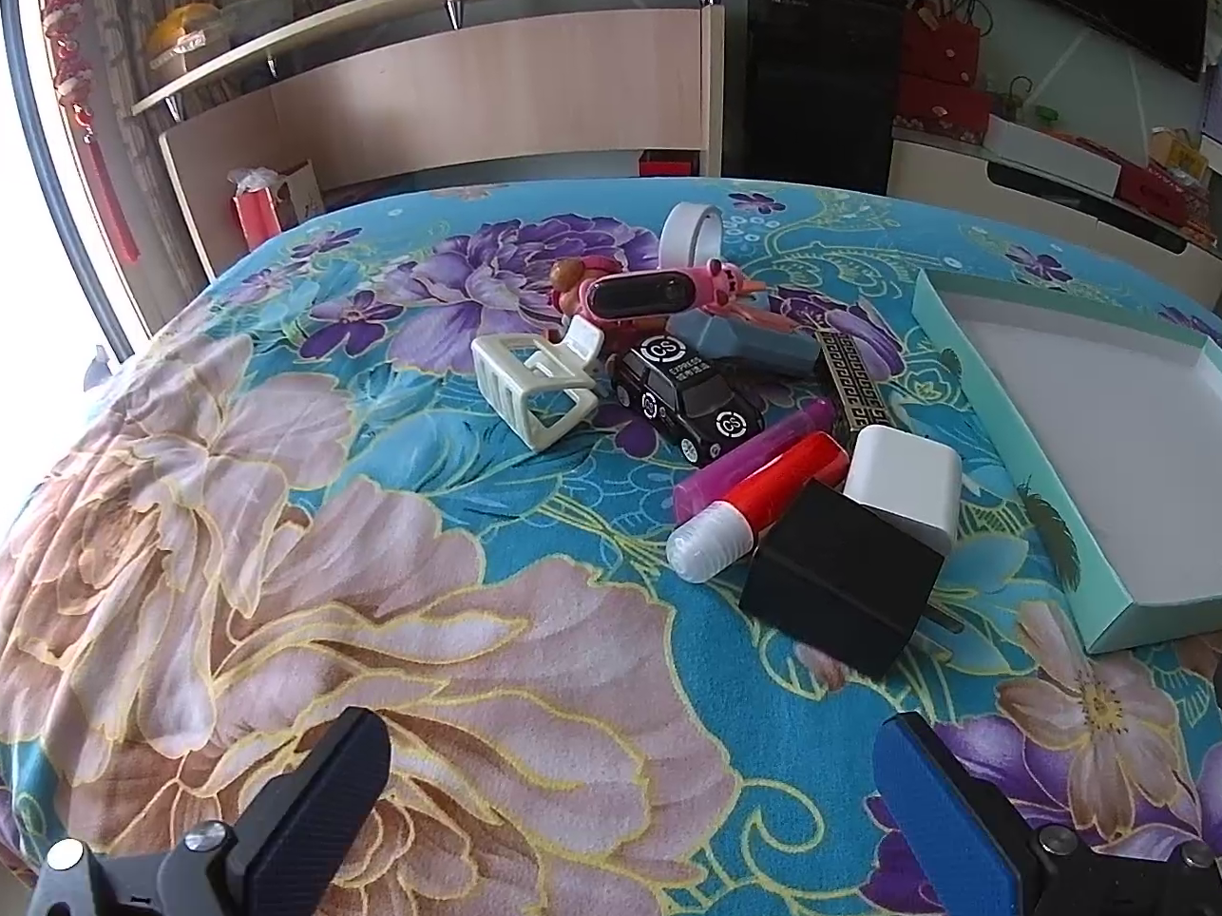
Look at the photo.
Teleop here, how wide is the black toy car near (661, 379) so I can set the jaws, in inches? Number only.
1.3
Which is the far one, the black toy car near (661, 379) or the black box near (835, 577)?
black toy car
